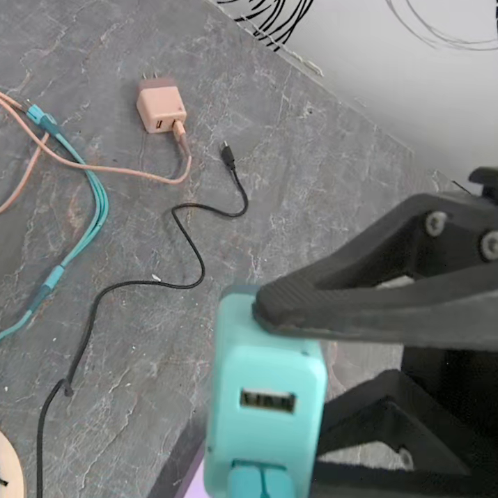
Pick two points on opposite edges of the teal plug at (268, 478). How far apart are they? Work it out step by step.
Physical size ≈ 2.6 cm
Endpoints: (204, 473), (310, 482)
Size in the image = √((310 - 204)² + (482 - 473)²) = 106 px
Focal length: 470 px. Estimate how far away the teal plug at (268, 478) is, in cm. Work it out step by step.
Depth = focal length × physical size / size in the image = 470 × 2.6 / 106 = 11.5 cm
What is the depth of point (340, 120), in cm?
56.4
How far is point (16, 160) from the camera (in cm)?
41.9
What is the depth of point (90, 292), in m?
0.387
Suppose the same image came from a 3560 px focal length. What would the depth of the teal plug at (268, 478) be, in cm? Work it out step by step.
Depth = focal length × physical size / size in the image = 3560 × 2.6 / 106 = 87.3 cm
